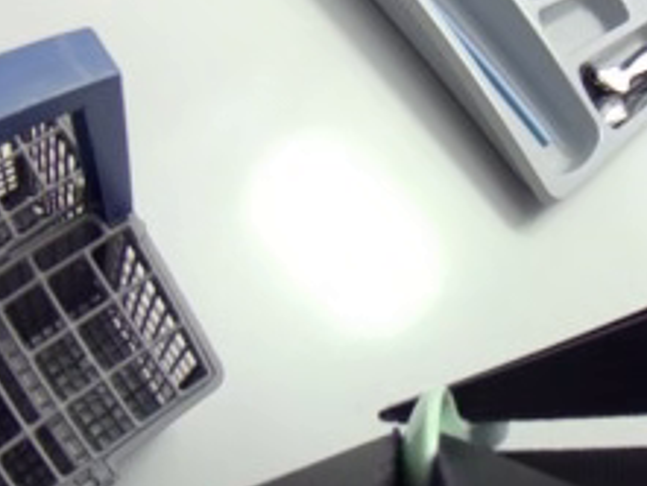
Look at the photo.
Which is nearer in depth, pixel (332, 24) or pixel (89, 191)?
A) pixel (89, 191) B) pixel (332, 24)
A)
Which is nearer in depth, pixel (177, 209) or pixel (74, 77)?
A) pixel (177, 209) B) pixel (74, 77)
B)
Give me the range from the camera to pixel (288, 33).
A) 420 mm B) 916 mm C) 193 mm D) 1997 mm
A)
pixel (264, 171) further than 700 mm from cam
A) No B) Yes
A)
